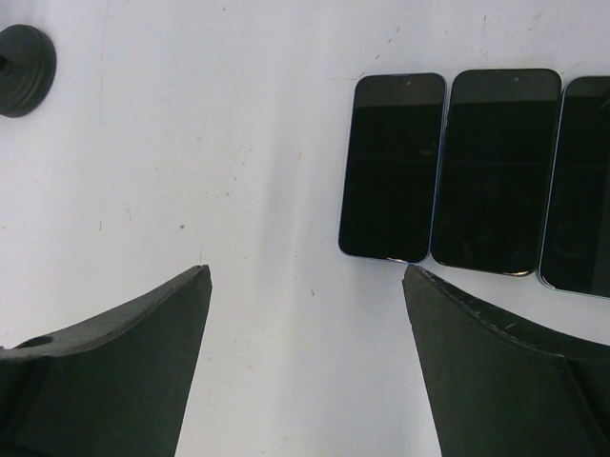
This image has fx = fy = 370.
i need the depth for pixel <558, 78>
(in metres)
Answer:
0.255
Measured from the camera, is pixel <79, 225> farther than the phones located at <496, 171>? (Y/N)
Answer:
Y
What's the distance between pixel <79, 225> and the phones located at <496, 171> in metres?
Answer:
0.408
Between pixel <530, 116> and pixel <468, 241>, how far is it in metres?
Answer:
0.097
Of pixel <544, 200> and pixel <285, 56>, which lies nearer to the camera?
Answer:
pixel <544, 200>
